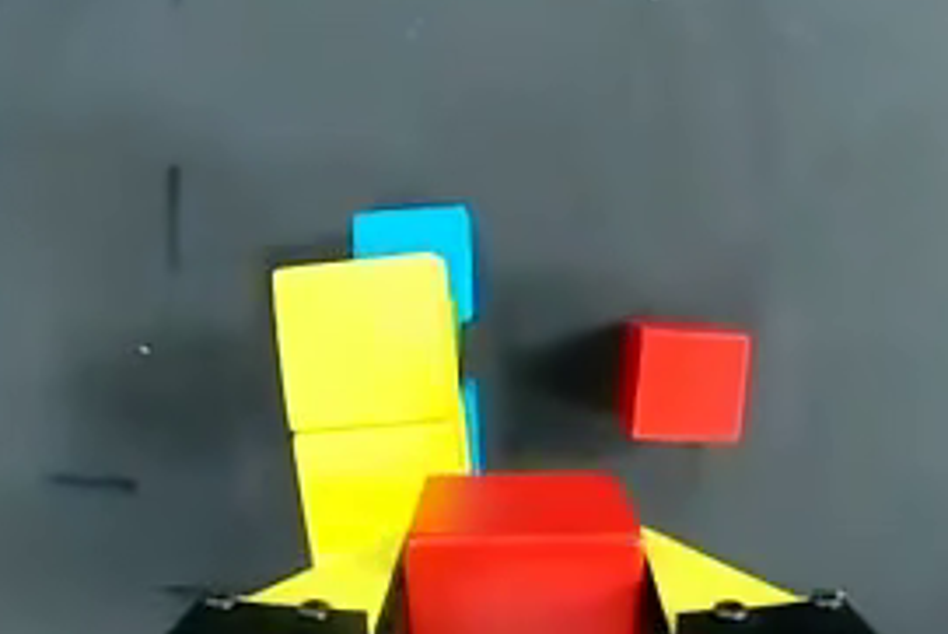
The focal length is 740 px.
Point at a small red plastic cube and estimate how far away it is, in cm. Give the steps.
Location: (683, 376)
Opposite edges: (681, 438), (688, 327)
Size in pixels = √((688 - 681)² + (438 - 327)²) = 111 px
True size ≈ 3.0 cm
Distance = focal length × true size / size in pixels = 740 × 3.0 / 111 = 20.0 cm
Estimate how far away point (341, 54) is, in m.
0.22
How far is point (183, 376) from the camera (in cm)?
21.3
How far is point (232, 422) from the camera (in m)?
0.21
